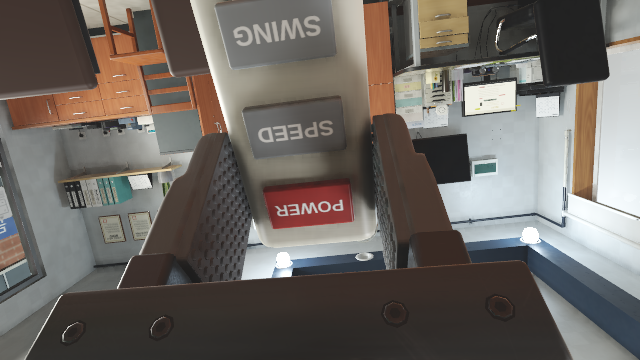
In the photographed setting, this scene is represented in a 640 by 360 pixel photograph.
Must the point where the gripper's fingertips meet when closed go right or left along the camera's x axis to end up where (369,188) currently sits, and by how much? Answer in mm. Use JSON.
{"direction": "right", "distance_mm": 23}

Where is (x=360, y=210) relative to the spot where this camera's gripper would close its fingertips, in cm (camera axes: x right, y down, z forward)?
(2.0, 1.8, -0.2)

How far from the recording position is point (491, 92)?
136.07 inches

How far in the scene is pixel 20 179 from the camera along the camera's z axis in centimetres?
332.1

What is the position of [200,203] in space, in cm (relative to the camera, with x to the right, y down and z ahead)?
(-3.4, 0.7, 9.6)

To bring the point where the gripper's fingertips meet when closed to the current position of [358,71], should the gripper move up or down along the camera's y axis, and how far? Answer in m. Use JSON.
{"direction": "up", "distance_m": 0.027}

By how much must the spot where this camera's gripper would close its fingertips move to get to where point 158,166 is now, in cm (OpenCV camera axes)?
(-185.0, -14.9, 380.1)

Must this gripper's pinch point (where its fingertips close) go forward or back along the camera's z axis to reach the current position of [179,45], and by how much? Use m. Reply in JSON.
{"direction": "forward", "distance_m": 0.601}

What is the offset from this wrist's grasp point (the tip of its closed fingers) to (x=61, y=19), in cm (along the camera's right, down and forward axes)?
(-55.2, -33.9, 60.7)

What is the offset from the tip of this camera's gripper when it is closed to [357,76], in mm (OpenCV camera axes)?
(17, -25, -26)

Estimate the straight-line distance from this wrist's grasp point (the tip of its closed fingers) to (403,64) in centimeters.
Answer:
395.0

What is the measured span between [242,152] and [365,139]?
43mm

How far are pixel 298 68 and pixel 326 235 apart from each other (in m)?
0.065

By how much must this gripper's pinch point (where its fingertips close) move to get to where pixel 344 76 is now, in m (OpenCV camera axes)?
(0.012, -0.025, -0.027)

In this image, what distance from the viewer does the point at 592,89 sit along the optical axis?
10.479 ft

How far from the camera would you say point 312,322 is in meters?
0.061

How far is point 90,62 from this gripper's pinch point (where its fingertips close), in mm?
882

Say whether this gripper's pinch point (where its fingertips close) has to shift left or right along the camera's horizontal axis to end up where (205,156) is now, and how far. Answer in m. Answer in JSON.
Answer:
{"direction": "left", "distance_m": 0.032}

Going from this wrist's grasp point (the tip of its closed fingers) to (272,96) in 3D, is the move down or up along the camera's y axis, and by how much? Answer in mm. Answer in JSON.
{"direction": "up", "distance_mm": 20}
